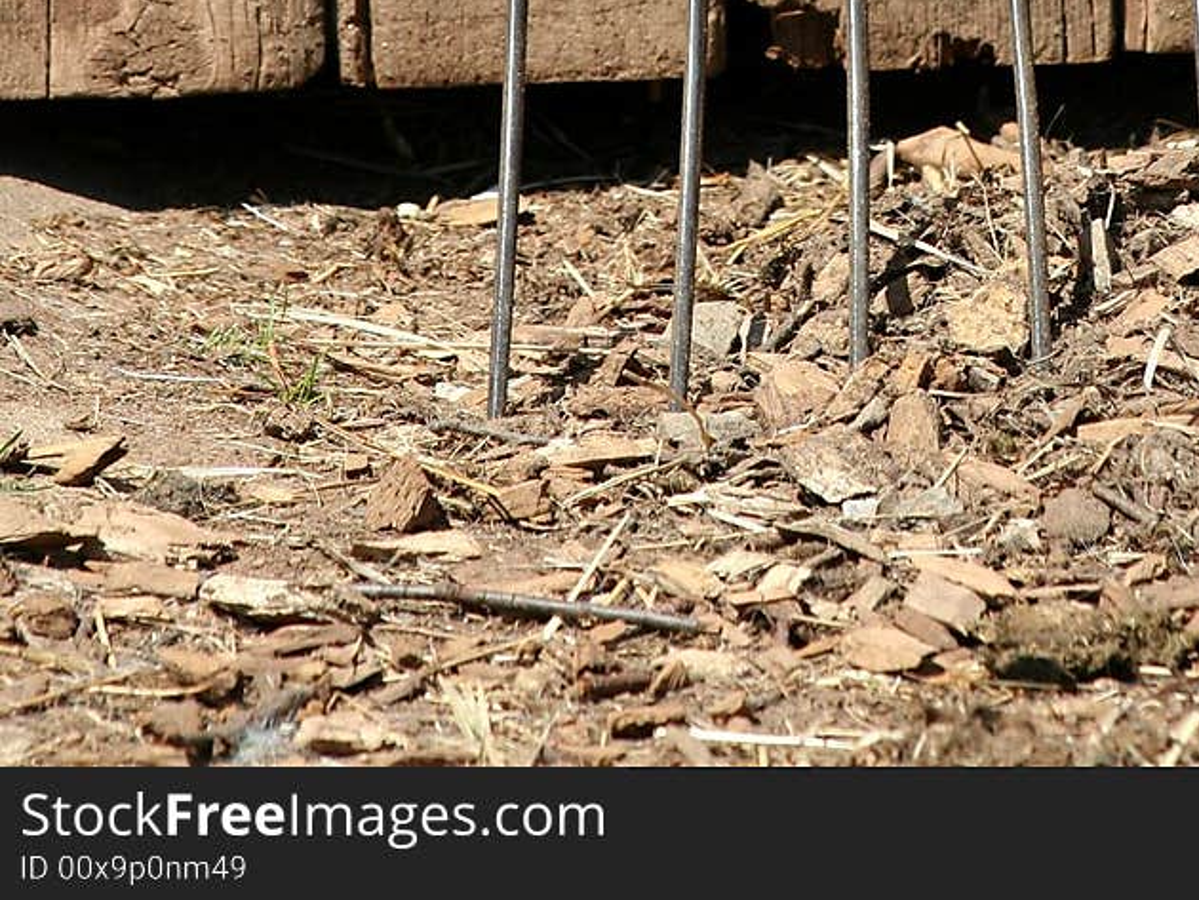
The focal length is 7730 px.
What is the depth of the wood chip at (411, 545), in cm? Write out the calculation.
Endpoints: (355, 543), (480, 543)
Physical size ≈ 4.4 cm
Size in pixels = 480 - 355 = 125 px
Distance from the camera = focal length × physical size / size in pixels = 7730 × 4.4 / 125 = 272.1 cm
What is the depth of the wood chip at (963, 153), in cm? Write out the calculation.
Endpoints: (902, 168), (1016, 145)
Physical size ≈ 4.4 cm
Size in pixels = √((1016 - 902)² + (168 - 145)²) = 116 px
Distance from the camera = focal length × physical size / size in pixels = 7730 × 4.4 / 116 = 293.2 cm
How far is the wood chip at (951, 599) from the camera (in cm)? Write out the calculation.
Endpoints: (909, 585), (983, 618)
Physical size ≈ 2.8 cm
Size in pixels = √((983 - 909)² + (618 - 585)²) = 81 px
Distance from the camera = focal length × physical size / size in pixels = 7730 × 2.8 / 81 = 267.2 cm
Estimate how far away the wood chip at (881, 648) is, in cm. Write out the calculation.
Endpoints: (843, 636), (930, 660)
Physical size ≈ 3.1 cm
Size in pixels = √((930 - 843)² + (660 - 636)²) = 90 px
Distance from the camera = focal length × physical size / size in pixels = 7730 × 3.1 / 90 = 266.3 cm
